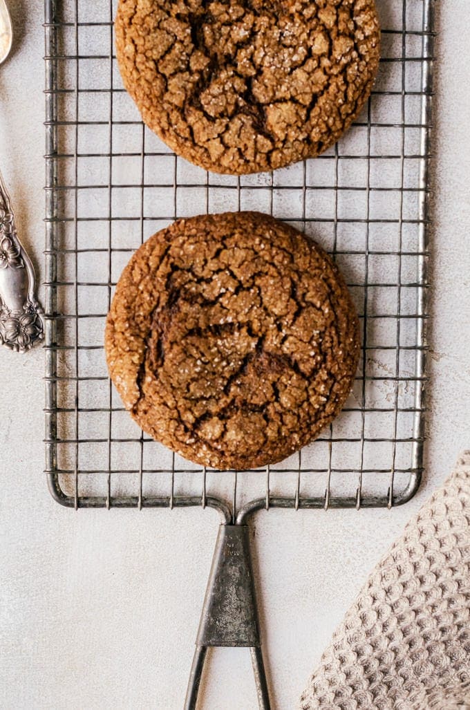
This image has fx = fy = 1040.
- Looking at the golden brown cookie at (x=233, y=340), how wide is it? (in centimeters) Just the number.
= 9.4
- What's the depth of the golden brown cookie at (x=233, y=340) in this frame? (in centimeters) Just the number.
= 37.6
